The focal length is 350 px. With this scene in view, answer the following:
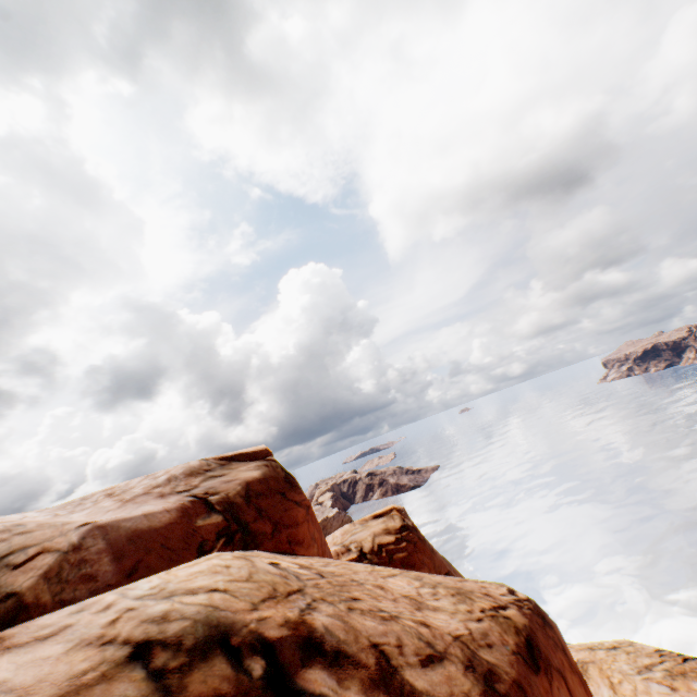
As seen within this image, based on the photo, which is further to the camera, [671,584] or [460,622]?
[671,584]

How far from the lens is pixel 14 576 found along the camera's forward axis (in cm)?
650

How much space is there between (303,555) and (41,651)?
7903 millimetres

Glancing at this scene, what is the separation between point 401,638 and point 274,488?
8.98 metres

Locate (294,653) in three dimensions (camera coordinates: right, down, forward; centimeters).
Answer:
(-69, 394, 449)

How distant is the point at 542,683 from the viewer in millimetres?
6441

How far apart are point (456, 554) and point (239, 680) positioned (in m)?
70.1

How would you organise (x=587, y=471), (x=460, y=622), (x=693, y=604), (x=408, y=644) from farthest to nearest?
(x=587, y=471) → (x=693, y=604) → (x=460, y=622) → (x=408, y=644)

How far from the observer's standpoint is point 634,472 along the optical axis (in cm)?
6781

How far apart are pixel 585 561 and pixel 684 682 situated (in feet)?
143

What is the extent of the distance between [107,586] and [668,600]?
5147cm

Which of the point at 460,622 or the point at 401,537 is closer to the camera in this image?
the point at 460,622

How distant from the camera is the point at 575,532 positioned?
54.8 metres

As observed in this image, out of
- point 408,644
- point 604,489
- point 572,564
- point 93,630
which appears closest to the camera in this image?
point 93,630

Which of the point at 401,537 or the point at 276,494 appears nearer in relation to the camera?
the point at 276,494

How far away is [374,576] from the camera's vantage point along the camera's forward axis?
8.76m

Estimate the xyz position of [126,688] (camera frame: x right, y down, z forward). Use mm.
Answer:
(-2239, 3439, 3521)

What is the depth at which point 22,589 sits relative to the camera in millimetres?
6230

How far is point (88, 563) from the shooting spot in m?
7.35

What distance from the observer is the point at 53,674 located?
3.53 meters

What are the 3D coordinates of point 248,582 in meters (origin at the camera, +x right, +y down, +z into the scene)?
(-1.76, 4.13, 6.17)

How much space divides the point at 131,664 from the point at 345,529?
28962mm

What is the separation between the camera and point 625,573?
41656mm
